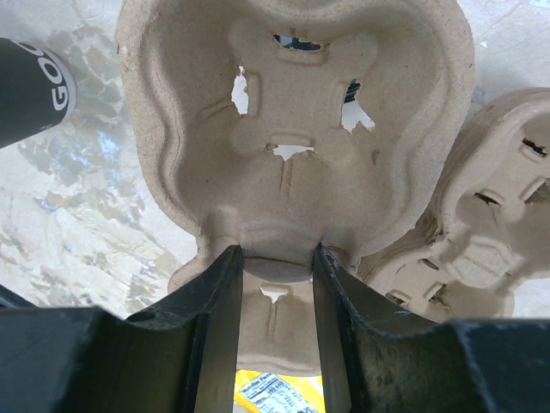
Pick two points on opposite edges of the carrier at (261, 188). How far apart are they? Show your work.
Physical size ≈ 10.2 cm
Opposite edges: (149, 188), (435, 188)
Size in pixels = 435 − 149 = 286 px
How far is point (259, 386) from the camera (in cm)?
37.2
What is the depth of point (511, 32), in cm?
22.5
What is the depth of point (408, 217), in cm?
12.4
